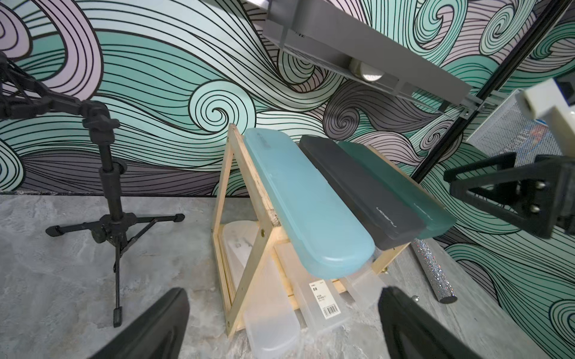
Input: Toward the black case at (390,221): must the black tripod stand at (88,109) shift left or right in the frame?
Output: right
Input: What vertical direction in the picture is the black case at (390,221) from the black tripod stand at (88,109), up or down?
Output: down
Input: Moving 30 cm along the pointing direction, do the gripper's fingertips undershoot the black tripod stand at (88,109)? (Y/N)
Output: N
